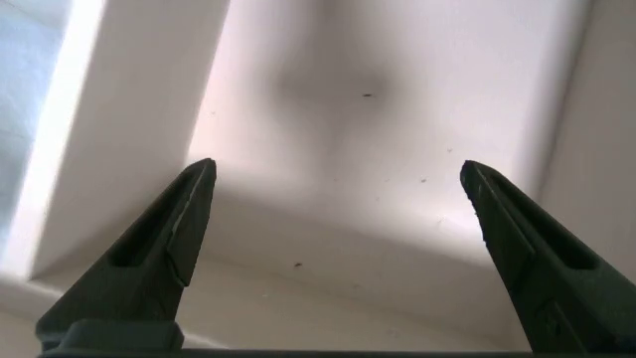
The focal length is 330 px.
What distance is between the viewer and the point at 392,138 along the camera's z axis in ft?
0.990

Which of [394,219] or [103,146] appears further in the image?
[394,219]

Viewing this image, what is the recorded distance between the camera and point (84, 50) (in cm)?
17.1

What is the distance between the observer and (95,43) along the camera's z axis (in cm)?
17.4

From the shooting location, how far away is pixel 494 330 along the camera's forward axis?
286 mm

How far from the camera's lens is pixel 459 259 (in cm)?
29.4

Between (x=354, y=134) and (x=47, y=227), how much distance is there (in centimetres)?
23.2

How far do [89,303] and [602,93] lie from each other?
1.071ft

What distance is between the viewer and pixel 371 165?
0.986 feet

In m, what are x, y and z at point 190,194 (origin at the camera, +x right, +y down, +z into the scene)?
(-0.041, 0.005, 0.104)

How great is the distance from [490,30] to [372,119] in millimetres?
142

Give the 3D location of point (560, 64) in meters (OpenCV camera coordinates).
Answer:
(0.225, -0.105, 0.297)

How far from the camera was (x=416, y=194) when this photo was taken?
0.977 ft

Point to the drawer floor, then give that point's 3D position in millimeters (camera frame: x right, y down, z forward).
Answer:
(379, 129), at (58, -45, 303)

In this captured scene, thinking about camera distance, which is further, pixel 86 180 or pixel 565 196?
pixel 565 196

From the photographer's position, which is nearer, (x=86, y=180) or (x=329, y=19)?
(x=86, y=180)

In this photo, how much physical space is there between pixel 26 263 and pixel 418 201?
278 millimetres

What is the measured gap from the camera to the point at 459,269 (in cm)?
29.3
